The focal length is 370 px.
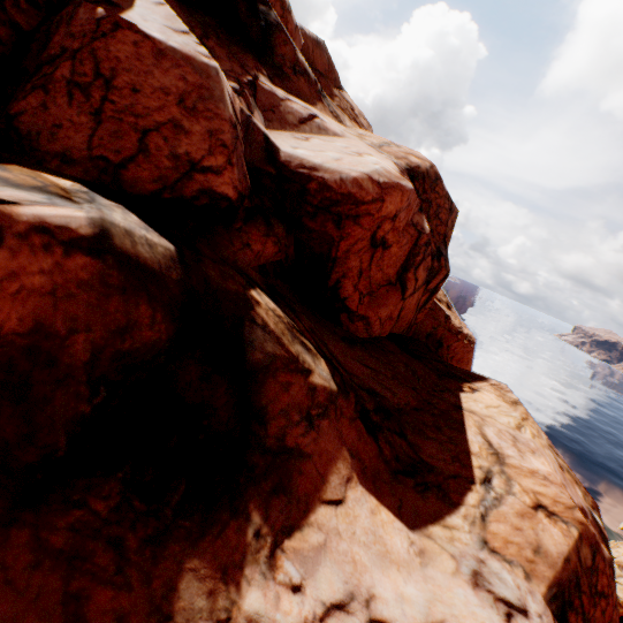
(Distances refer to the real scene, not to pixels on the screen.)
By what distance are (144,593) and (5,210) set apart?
5.43m

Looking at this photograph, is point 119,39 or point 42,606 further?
point 119,39

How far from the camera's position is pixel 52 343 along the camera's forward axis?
5797 millimetres

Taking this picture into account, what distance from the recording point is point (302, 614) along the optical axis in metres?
5.70

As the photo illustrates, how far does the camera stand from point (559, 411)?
74222 millimetres

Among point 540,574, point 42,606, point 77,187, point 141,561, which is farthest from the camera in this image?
point 540,574

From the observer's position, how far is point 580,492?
1158 centimetres

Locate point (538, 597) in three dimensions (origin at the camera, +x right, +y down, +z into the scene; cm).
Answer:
(486, 612, 746)

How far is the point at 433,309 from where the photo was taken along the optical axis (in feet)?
77.1

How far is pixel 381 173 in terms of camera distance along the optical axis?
1182cm

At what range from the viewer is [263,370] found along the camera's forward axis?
7.56 meters

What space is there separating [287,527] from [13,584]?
4.03m

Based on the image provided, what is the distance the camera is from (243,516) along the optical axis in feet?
20.8

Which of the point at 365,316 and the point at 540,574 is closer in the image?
the point at 540,574

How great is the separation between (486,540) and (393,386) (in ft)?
15.4

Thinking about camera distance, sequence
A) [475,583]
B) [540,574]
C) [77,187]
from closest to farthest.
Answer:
[77,187] → [475,583] → [540,574]

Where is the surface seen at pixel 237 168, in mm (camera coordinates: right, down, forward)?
(-1869, -3626, 9695)

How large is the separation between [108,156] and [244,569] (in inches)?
342

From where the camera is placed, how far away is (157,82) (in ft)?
28.4

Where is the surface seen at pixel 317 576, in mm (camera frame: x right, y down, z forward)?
(110, 4686, 6241)

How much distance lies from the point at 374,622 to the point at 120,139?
35.4 feet

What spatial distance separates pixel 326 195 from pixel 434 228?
8.36 metres

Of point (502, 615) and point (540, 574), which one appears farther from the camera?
point (540, 574)
